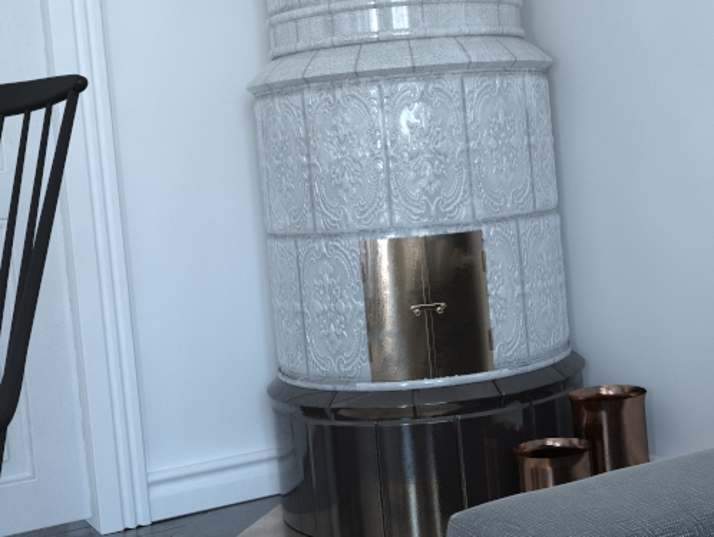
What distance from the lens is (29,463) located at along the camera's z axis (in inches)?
122

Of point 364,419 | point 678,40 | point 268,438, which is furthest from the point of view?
point 268,438

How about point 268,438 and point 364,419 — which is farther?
point 268,438

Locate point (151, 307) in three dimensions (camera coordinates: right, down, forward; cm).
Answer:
(-50, 9, 315)

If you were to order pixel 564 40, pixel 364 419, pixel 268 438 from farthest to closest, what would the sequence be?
pixel 268 438 > pixel 564 40 > pixel 364 419

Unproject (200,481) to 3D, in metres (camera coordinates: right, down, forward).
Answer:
(-0.39, 0.53, 3.21)

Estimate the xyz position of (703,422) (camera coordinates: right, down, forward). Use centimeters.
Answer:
(74, 33, 268)

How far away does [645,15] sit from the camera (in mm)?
2673

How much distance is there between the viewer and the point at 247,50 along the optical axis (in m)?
3.23

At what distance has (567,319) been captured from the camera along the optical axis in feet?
9.85

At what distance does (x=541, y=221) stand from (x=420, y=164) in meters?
0.34

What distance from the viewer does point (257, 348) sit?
3.27 m

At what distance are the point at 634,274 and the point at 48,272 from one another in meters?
1.39

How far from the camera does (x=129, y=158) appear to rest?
10.2 feet

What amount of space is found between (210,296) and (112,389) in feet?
1.09

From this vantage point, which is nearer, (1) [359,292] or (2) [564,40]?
(1) [359,292]

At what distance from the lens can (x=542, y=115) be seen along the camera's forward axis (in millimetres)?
2877

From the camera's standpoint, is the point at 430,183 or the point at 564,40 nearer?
the point at 430,183

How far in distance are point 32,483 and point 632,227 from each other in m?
1.55

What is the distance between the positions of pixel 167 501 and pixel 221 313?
18.8 inches

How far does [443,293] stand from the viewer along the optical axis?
8.95ft

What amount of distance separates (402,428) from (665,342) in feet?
2.00

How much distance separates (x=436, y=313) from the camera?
2.73 meters
